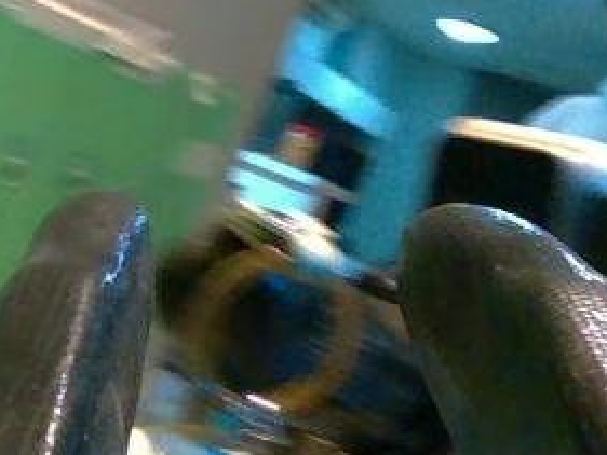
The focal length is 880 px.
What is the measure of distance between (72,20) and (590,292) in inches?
29.34

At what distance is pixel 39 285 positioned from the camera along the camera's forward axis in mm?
74

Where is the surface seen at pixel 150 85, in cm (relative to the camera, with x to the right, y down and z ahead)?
(-15.4, -14.3, 86.2)

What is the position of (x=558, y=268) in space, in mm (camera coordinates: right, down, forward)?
(22, 3, 80)

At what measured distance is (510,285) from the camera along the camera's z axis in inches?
3.21

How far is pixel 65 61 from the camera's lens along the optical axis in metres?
0.761

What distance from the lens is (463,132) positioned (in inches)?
9.72

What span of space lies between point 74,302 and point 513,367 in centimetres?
3.7

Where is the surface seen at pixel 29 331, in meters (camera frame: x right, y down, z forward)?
(-0.022, 0.008, 0.068)

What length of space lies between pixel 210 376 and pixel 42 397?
8.8 cm

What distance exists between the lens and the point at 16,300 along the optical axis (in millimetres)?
73

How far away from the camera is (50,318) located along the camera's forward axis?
2.75 inches

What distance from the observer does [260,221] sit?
0.502 feet

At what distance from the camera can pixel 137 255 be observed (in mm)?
88

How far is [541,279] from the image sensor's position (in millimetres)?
79

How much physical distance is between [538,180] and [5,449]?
0.630 feet
